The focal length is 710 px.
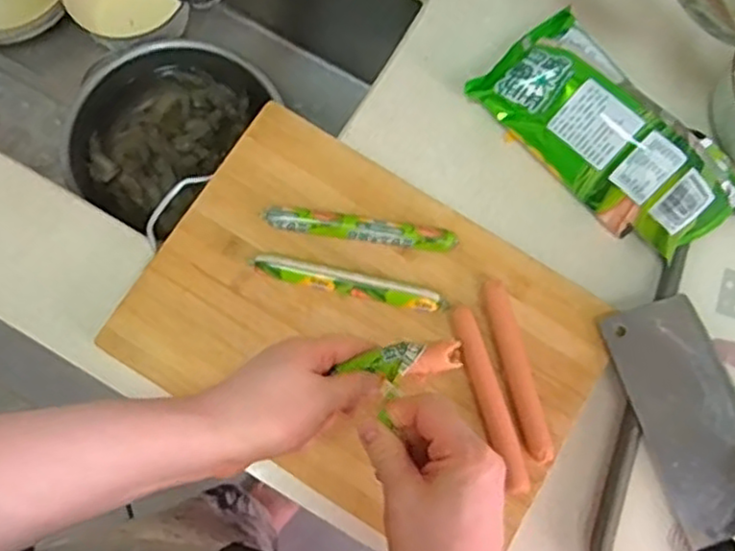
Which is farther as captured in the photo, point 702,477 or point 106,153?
point 106,153

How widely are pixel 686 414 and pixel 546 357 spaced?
116 mm

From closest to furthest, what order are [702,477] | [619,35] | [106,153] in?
[702,477] < [619,35] < [106,153]

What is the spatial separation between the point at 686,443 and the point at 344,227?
0.320m

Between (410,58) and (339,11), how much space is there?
182 millimetres

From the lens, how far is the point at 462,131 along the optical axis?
63.3cm

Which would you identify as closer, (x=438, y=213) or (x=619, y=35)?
(x=438, y=213)

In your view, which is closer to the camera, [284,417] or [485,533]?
[485,533]

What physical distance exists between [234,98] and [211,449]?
558 mm

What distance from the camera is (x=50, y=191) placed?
0.607m

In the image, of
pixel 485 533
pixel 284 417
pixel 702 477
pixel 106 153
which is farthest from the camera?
pixel 106 153

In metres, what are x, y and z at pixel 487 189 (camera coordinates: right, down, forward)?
(0.106, -0.076, 0.623)

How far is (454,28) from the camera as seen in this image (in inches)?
25.90

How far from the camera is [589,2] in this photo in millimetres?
663

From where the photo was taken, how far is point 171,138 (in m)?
0.831

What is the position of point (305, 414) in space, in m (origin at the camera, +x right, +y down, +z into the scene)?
(-0.036, 0.079, 0.405)

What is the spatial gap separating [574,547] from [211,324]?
0.340 metres

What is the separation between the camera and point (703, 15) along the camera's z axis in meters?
0.471

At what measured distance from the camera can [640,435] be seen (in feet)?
1.835

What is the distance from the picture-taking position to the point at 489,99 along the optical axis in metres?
0.618

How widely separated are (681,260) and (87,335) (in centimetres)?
50.0

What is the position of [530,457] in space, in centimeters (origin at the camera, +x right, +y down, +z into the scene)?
(12.5, 13.9, 54.0)

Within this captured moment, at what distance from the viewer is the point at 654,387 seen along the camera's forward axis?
22.32 inches
